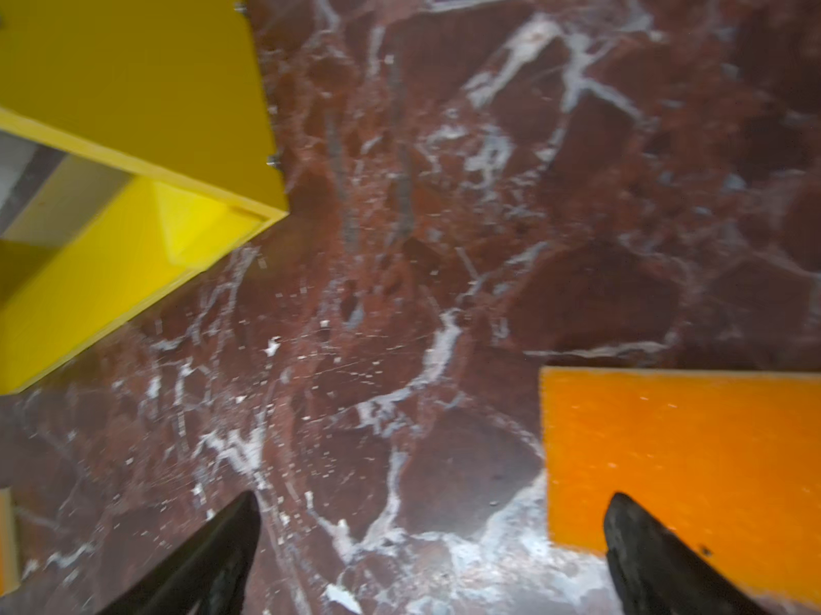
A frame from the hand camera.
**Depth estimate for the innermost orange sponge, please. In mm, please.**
Roughly 114 mm

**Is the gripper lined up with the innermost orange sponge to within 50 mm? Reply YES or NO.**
NO

